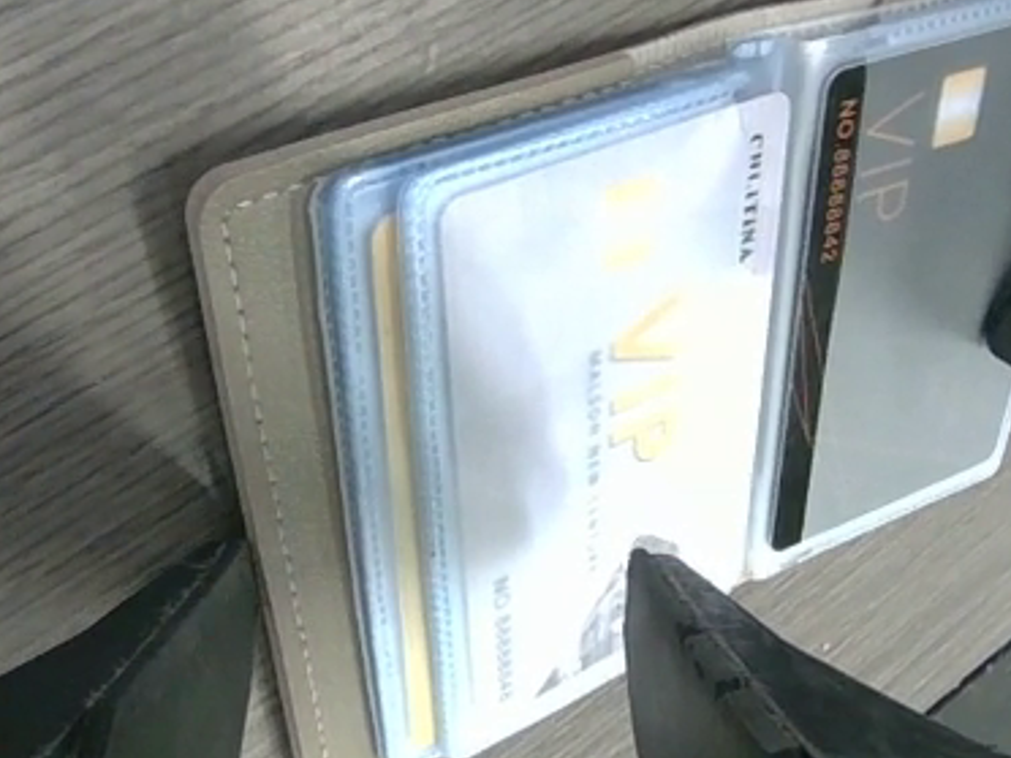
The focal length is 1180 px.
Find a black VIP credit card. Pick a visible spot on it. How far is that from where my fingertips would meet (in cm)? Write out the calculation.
Where the fingertips would meet: at (427, 566), depth ≈ 14.9 cm
Black VIP credit card: at (947, 145), depth ≈ 17.3 cm
Forward = object depth - fingertip depth = 17.3 - 14.9 = 2.4 cm
Right of the fingertips ≈ 7.6 cm
Down from the fingertips ≈ -5.9 cm
Straight-line distance = √(forward² + right² + down²) = √(2.4² + 7.6² + (-5.9)²) = 9.9 cm
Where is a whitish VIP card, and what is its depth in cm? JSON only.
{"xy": [601, 254], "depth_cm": 14.5}
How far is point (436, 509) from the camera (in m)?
0.151
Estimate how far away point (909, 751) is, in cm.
8.2
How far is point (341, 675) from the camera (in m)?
0.162
